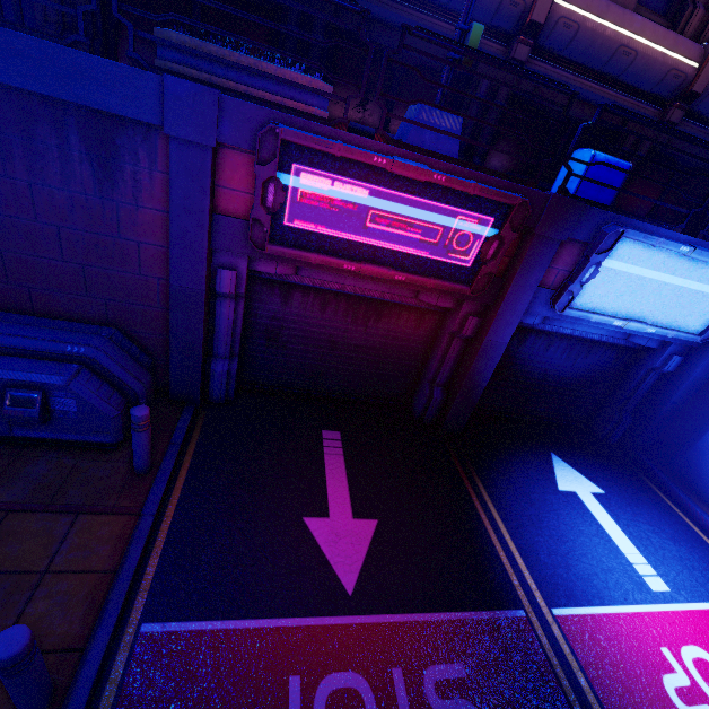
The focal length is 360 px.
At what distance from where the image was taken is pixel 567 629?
478cm

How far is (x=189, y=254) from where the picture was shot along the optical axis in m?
5.14

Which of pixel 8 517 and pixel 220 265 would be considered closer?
pixel 8 517

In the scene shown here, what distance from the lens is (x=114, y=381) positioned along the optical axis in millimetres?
5000

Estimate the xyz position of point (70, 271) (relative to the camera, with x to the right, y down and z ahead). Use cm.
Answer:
(-416, -121, 531)

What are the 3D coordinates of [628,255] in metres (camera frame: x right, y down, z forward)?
(4.42, -1.59, 5.84)

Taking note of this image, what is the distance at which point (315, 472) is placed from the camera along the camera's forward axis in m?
6.00

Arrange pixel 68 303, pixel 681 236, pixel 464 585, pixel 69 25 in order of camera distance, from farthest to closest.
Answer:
pixel 69 25
pixel 681 236
pixel 68 303
pixel 464 585

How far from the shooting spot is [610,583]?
5.57 m

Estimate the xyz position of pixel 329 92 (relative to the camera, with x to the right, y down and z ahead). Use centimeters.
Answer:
(-35, -359, 497)

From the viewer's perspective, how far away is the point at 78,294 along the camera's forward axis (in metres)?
5.49

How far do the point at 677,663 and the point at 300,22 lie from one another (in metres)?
13.6

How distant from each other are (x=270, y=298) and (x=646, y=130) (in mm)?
12444

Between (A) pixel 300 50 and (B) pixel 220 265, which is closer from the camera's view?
(B) pixel 220 265

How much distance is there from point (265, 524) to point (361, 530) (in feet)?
4.55

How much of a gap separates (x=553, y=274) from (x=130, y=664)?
25.5 feet

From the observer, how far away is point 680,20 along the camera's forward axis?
957cm

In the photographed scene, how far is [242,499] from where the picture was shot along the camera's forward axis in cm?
524

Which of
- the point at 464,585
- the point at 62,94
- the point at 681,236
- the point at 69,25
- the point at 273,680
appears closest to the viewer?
the point at 273,680

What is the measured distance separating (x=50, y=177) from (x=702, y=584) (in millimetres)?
11598

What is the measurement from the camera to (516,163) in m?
11.2

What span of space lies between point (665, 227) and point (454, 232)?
3952mm

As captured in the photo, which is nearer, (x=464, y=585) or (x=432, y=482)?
(x=464, y=585)
